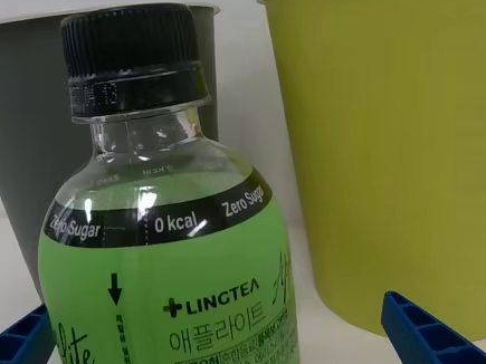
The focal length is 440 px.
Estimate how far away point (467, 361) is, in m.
0.11
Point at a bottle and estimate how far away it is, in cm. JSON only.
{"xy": [168, 290], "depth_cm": 8.5}
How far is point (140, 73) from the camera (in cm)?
9.0
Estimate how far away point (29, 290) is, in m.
0.42
